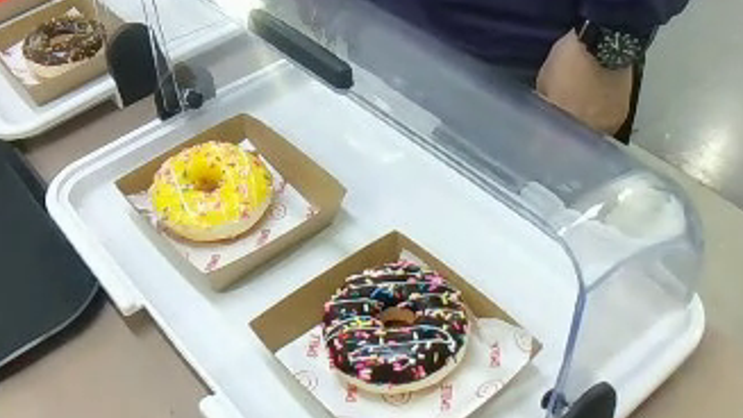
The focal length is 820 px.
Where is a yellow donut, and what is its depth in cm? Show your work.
Location: (212, 187)
Endpoints: (151, 191), (271, 191)
Apparent size = 271 − 151 = 120 px
Actual size ≈ 9.3 cm
Depth = focal length × actual size / apparent size = 820 × 9.3 / 120 = 63.6 cm
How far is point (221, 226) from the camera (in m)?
0.603
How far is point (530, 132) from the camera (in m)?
0.413
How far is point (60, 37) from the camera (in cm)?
82.1
